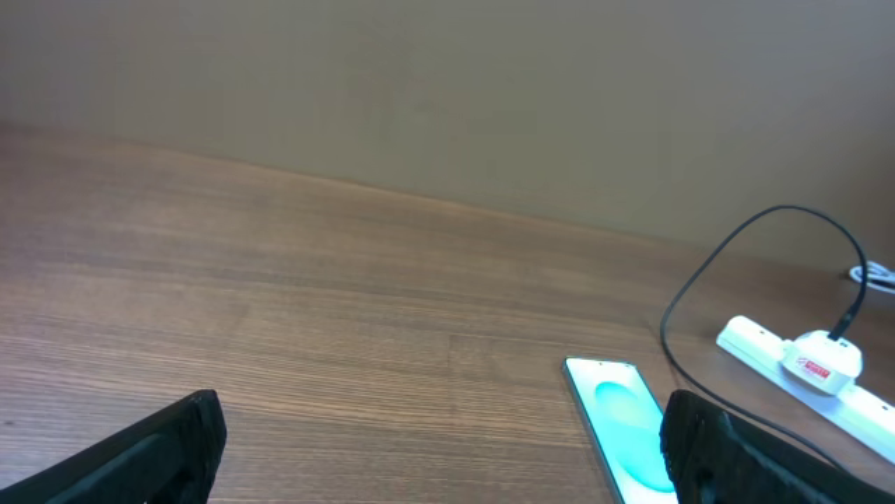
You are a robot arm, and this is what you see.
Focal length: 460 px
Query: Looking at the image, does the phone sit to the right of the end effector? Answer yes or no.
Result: yes
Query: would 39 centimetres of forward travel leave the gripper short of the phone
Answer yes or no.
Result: no
